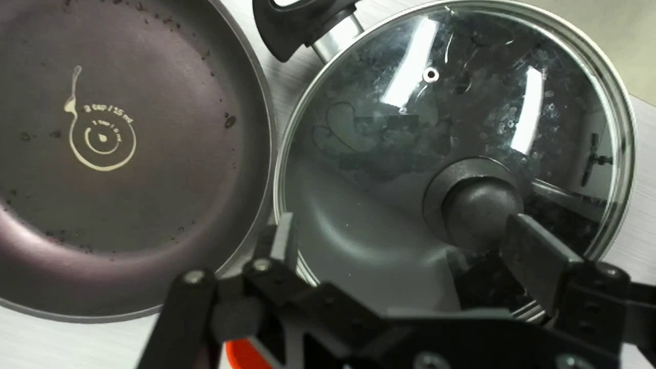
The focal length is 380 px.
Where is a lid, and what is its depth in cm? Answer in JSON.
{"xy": [461, 128], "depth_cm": 23.8}
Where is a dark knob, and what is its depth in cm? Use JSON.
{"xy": [484, 199], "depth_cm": 21.4}
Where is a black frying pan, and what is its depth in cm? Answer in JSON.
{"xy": [137, 122], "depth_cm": 34.3}
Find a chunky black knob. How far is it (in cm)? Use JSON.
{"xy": [292, 24], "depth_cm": 23.3}
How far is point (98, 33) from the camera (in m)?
0.32
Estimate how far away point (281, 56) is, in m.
0.24
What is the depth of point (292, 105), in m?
0.35
